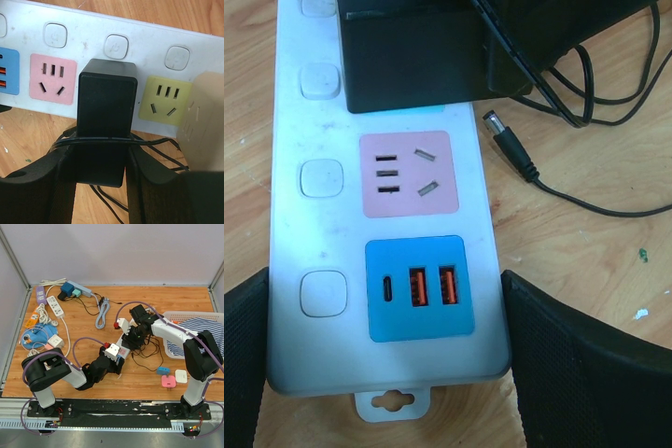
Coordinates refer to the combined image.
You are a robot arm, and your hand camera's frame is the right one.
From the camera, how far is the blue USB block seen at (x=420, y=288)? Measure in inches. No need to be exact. Estimated at 5 in.
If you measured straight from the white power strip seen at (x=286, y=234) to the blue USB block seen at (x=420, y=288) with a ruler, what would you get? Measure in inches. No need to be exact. Approximately 2 in.
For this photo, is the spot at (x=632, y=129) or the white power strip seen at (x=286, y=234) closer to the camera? Looks like the white power strip seen at (x=286, y=234).
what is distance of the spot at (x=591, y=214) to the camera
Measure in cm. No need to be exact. Depth: 19 cm.
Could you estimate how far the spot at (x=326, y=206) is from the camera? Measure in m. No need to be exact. Roughly 0.14 m from the viewpoint.
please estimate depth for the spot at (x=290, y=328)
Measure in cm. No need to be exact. 12 cm.
